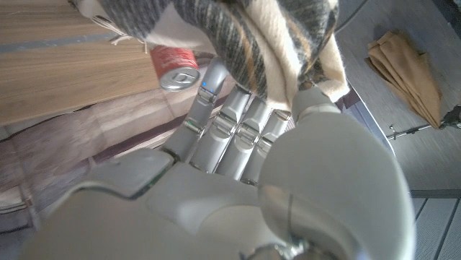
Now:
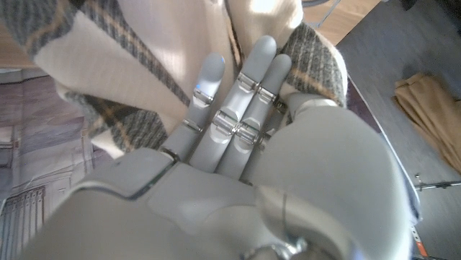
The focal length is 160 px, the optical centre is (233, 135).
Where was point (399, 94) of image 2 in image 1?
[372, 55]
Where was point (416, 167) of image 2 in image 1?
[390, 119]
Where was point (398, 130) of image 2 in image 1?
[373, 88]
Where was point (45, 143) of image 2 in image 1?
[59, 194]
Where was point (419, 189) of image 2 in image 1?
[393, 138]
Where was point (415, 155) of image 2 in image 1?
[389, 109]
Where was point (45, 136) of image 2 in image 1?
[57, 187]
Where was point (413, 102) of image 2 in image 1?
[384, 61]
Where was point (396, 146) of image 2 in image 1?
[372, 103]
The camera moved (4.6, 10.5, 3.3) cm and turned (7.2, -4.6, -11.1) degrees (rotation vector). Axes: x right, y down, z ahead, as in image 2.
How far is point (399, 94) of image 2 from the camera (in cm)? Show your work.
In image 1: (372, 55)
Lens distortion: small, but non-square pixels can throw off triangulation
Estimated depth: about 144.0 cm
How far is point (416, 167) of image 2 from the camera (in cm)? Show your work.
In image 1: (390, 119)
Lens distortion: small
Corrected for the turn = (390, 119) rotated by (-7.2, 4.6, 11.1) degrees = (417, 173)
Disparity in y = 173 - 167 = 6 px, too small to triangulate
Estimated depth: about 147.1 cm
